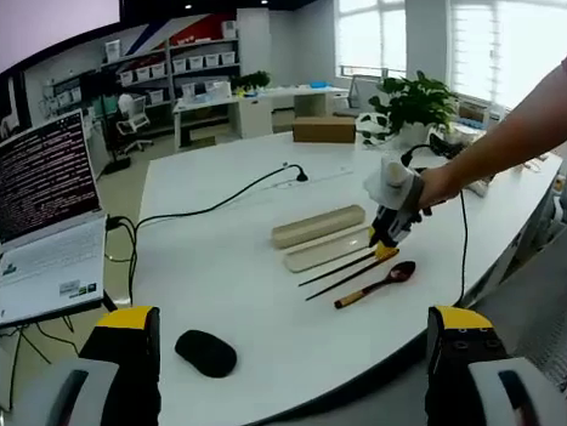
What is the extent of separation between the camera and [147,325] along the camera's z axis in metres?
0.088

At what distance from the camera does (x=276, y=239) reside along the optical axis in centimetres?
58.1

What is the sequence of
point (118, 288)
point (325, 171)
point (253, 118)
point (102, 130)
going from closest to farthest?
point (325, 171), point (118, 288), point (253, 118), point (102, 130)

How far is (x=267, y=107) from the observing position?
2930 mm

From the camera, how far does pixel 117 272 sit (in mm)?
1564

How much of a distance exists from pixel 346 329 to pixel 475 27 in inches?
114.69

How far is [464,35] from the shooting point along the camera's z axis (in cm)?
164.5

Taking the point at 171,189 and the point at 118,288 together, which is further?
the point at 118,288

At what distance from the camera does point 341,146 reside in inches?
42.09

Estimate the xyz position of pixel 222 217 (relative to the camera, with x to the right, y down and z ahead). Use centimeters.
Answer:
(-16.8, 1.5, 69.8)

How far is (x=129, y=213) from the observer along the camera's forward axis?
7.245 feet

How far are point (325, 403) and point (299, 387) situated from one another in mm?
46

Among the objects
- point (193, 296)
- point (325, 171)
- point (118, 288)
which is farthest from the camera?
point (118, 288)

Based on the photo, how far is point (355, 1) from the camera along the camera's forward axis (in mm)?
2901

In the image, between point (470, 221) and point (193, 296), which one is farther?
point (470, 221)

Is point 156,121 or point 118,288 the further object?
point 156,121

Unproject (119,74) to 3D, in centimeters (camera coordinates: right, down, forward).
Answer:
(-314.4, -245.0, 354.0)

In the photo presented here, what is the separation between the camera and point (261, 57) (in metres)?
4.532

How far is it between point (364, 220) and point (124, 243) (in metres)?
1.973

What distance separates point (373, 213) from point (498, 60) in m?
2.413

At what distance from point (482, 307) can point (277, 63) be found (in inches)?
219.44

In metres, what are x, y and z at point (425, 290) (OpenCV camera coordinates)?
(0.257, 0.149, 0.407)

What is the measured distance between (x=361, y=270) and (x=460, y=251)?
23.8cm
